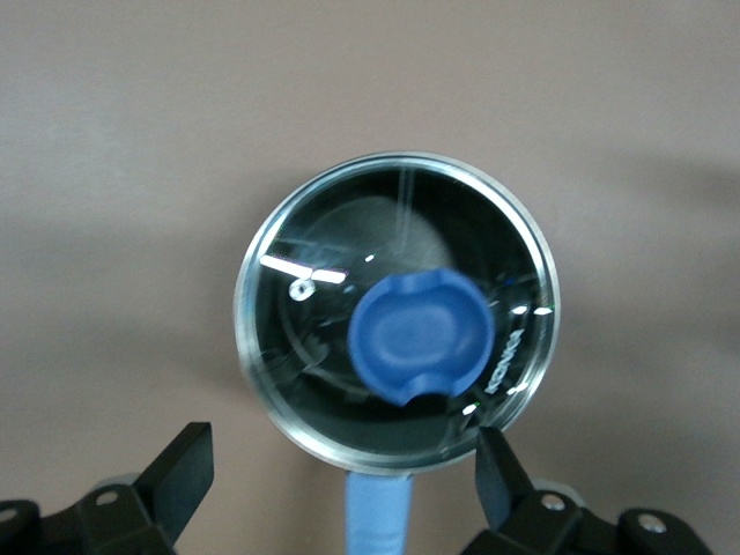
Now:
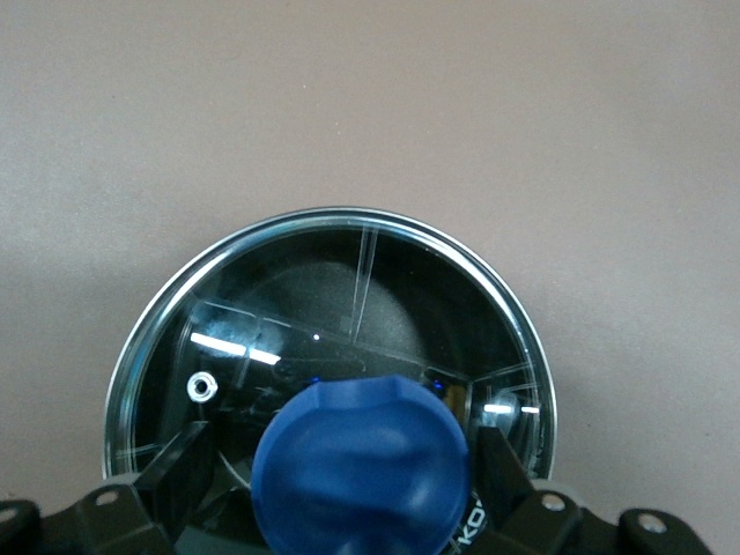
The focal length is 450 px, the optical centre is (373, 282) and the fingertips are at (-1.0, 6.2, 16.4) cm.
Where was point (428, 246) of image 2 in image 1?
[456, 179]
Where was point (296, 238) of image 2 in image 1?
[351, 180]
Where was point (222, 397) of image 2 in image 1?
[317, 295]
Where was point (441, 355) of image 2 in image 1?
[469, 268]
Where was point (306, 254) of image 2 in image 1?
[356, 192]
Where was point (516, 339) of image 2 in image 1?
[529, 252]
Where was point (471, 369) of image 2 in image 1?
[493, 278]
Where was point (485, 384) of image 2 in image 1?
[504, 289]
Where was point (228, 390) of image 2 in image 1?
[320, 290]
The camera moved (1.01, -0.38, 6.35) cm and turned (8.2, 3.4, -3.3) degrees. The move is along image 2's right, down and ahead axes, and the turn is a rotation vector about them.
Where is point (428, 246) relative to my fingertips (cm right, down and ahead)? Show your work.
Match in image 1: (456, 179)
Lens distortion: small
With the camera's turn undone = (456, 179) rotated by (-8.2, -3.4, 3.3) degrees = (431, 250)
Parallax in y = 250 - 246 = 4 px, too small to triangulate
Estimated depth ≈ 18.2 cm
Right of the camera = (x - centre x) × depth / focal length = (428 - 373) × 18.2 / 450 = 2.2 cm
Down from the camera = (y - centre y) × depth / focal length = (246 - 282) × 18.2 / 450 = -1.5 cm
From the fingertips = (right, down, depth) - fingertips = (2.2, -1.5, 18.2) - (-1.0, 6.2, 16.4) = (3.2, -7.7, 1.8) cm
Would closing now pinch that exact spot? no
